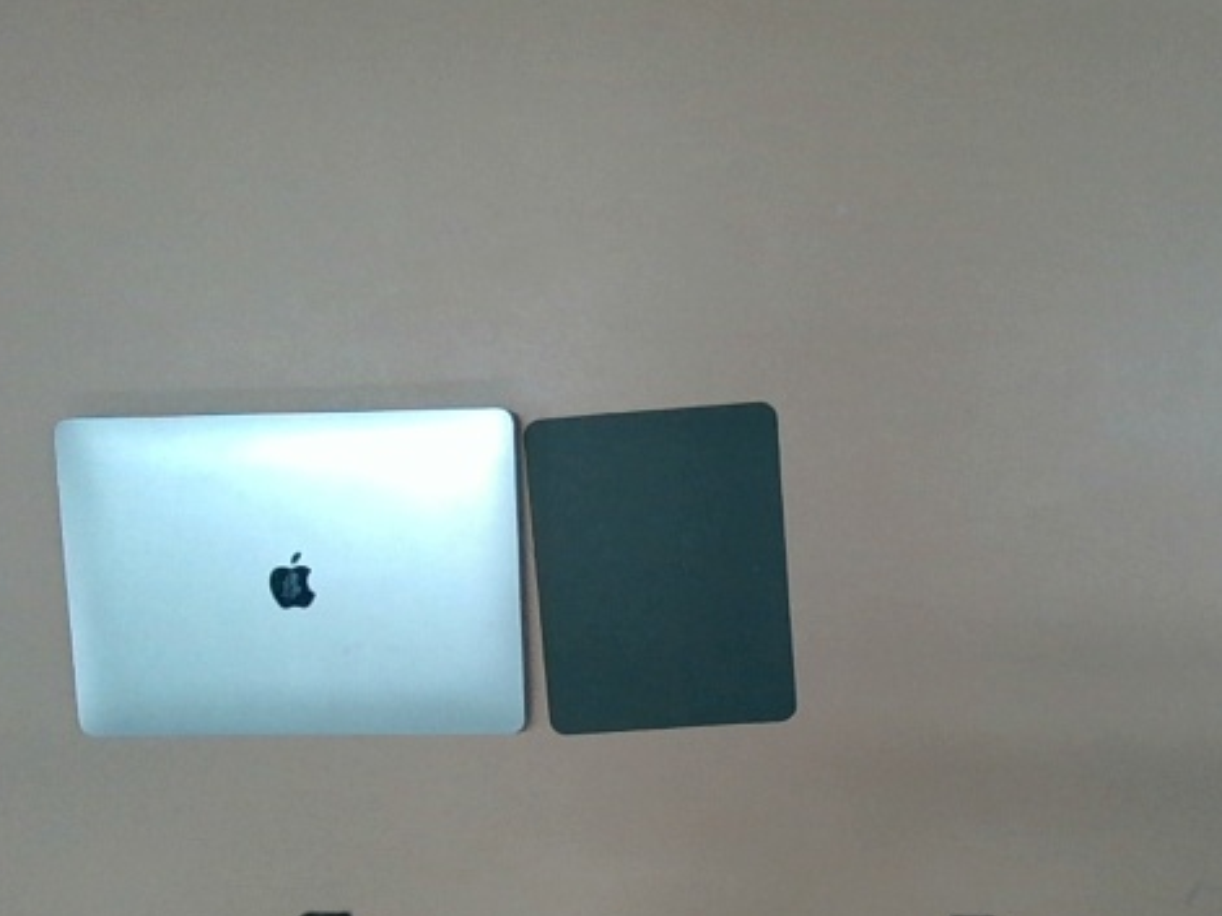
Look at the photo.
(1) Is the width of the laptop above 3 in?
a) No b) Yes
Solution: b
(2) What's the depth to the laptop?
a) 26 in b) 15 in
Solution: a
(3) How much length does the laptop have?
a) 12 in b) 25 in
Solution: a
